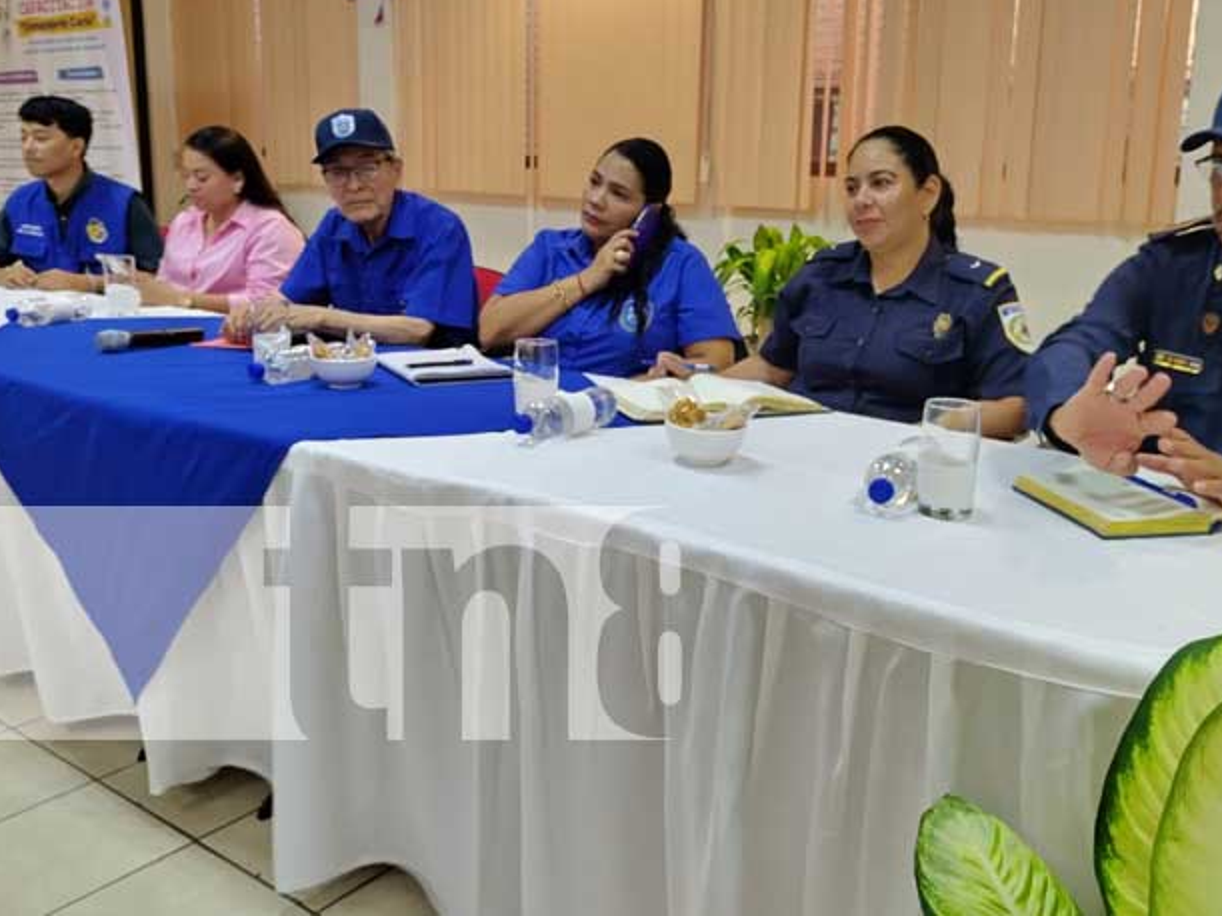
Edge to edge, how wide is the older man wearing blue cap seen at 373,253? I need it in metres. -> ~0.465 metres
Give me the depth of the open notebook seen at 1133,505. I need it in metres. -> ~1.659 metres
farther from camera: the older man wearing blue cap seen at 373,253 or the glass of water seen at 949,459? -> the older man wearing blue cap
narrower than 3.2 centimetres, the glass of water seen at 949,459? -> no
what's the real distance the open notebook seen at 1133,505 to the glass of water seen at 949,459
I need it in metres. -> ~0.212 metres
